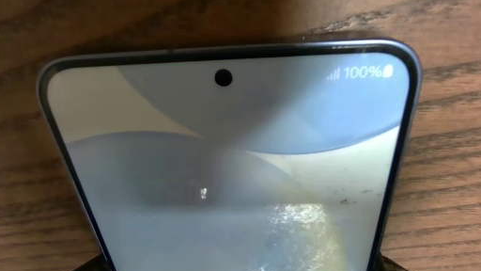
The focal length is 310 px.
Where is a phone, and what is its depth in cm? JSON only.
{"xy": [226, 169], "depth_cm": 7.2}
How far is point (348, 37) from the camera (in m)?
0.064
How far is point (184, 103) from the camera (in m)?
0.066
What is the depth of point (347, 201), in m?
0.077
